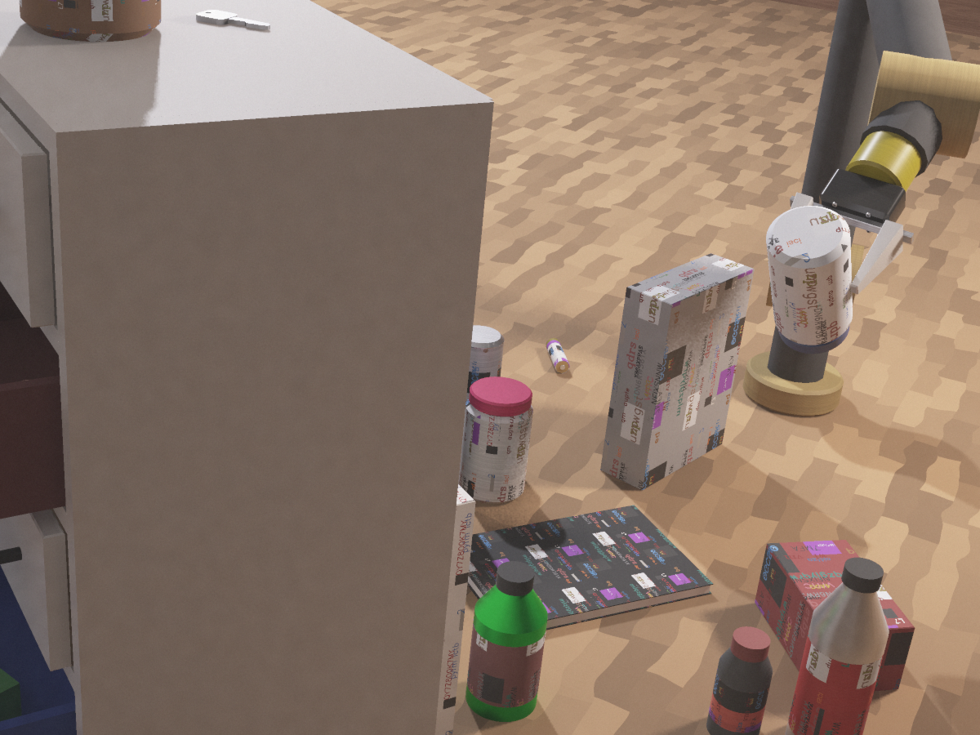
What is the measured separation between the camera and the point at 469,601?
130.3 centimetres

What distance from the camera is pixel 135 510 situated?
76.7 centimetres

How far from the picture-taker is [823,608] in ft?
3.65

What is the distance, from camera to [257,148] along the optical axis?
713mm

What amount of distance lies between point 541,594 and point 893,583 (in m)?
0.36

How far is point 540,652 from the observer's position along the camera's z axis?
114.4cm

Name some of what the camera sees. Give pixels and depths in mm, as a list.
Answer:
- box (674, 368): 1471 mm
- battery (557, 355): 1760 mm

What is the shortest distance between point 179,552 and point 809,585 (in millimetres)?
658

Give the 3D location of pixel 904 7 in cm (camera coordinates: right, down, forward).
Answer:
(42.0, -36.4, 143.0)

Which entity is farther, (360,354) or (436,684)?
(436,684)

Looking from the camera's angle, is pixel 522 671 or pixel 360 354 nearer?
pixel 360 354

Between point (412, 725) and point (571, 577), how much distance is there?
1.326 ft

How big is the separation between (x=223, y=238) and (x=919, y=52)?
90.6 centimetres

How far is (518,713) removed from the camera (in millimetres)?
1156

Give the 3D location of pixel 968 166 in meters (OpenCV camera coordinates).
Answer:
(0.932, -0.392, 2.754)

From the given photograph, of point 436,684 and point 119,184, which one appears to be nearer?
point 119,184

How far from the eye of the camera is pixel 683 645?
4.173ft

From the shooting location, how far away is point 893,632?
3.969ft
